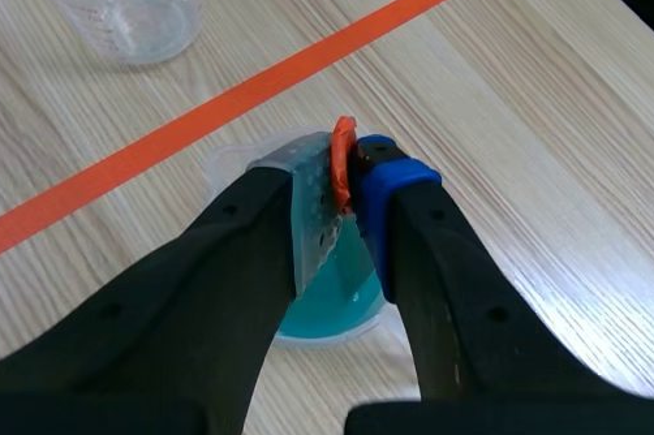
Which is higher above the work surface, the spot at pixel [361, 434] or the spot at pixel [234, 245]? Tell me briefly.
It's the spot at pixel [361, 434].
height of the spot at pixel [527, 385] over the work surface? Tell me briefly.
It's 0.242 m up.
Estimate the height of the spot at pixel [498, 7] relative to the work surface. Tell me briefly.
It's 0.000 m up.
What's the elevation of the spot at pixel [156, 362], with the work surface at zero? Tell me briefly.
It's 0.230 m up.
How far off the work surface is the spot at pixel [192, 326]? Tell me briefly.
Its height is 0.224 m.
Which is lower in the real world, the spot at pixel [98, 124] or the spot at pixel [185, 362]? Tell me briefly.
The spot at pixel [98, 124] is lower.
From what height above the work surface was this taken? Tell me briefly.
The camera is at 0.301 m.
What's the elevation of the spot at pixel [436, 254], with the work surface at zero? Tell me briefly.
It's 0.225 m up.
